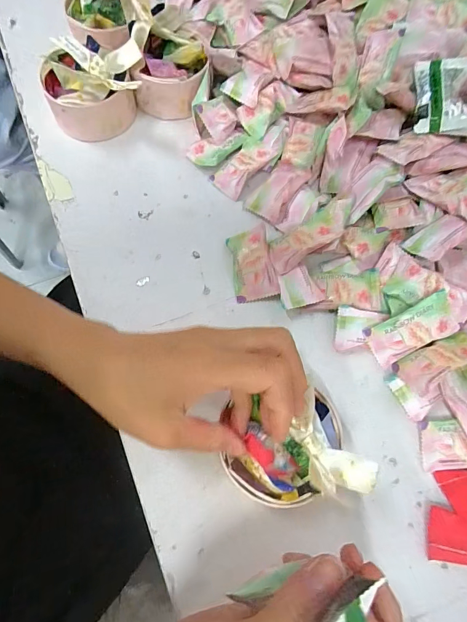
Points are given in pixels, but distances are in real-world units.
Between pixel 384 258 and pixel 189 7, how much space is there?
0.360 m

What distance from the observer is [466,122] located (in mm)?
318

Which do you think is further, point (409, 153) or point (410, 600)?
point (409, 153)

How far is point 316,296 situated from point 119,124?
0.263 m

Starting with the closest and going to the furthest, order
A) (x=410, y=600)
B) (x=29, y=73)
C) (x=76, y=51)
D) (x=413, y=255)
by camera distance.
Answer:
(x=410, y=600)
(x=413, y=255)
(x=76, y=51)
(x=29, y=73)

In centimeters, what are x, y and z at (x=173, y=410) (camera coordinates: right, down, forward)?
(-3.3, 5.4, 19.3)

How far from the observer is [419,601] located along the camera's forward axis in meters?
0.243

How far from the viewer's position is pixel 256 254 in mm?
310

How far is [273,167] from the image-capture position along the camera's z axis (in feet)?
1.179

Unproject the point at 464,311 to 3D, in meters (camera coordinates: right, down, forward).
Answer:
(0.178, 0.001, 0.289)

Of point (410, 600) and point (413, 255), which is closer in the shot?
point (410, 600)

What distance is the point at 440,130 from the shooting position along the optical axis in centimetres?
31.9

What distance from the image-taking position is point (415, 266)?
29.7cm

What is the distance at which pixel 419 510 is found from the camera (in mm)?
263

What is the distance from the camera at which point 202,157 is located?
35.8 cm

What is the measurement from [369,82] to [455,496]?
1.197 feet

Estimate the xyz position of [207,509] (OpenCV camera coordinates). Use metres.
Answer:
(-0.020, 0.143, 0.252)

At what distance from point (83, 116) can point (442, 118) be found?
319 millimetres

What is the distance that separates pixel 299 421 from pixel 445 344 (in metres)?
0.140

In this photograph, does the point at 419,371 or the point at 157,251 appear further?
the point at 157,251

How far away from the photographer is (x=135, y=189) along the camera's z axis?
34.8 cm

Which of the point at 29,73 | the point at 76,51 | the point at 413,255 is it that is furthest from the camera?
the point at 29,73

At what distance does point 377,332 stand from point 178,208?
0.209m
